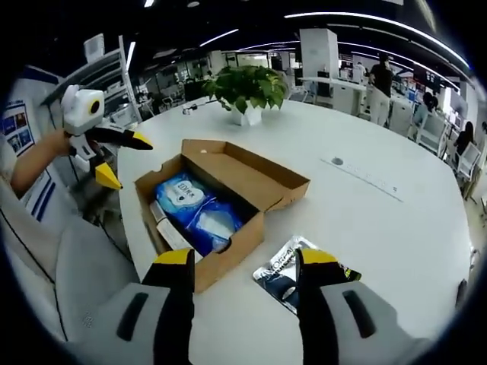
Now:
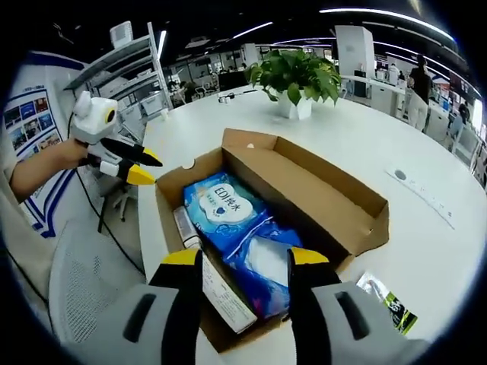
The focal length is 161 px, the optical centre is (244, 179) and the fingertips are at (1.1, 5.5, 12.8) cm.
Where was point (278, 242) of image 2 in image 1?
[218, 212]
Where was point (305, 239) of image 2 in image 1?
[234, 208]
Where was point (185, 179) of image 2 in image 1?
[156, 179]
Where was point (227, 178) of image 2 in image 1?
[187, 176]
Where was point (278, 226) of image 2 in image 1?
[219, 202]
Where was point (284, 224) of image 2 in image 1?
[223, 201]
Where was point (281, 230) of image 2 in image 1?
[221, 205]
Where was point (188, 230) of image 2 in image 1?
[160, 214]
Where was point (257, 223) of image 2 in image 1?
[204, 202]
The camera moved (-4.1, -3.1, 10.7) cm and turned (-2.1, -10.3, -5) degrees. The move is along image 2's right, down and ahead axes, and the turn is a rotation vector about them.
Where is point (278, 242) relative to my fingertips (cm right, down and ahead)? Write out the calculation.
In image 1: (218, 212)
Lens distortion: too large to triangulate
Depth ≈ 18.3 cm
Right of the camera ≈ 4.2 cm
Down from the camera ≈ 7.8 cm
Offset = (right, down, depth) - fingertips = (4.2, 7.8, 18.3) - (1.1, 5.5, 12.8) = (3.1, 2.3, 5.5) cm
Between the fingers? no
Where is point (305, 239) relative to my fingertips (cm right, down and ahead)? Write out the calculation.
In image 1: (234, 208)
Lens distortion: too large to triangulate
Depth ≈ 17.7 cm
Right of the camera ≈ 7.5 cm
Down from the camera ≈ 7.4 cm
Offset = (right, down, depth) - fingertips = (7.5, 7.4, 17.7) - (1.1, 5.5, 12.8) = (6.4, 1.9, 4.9) cm
Between the fingers? no
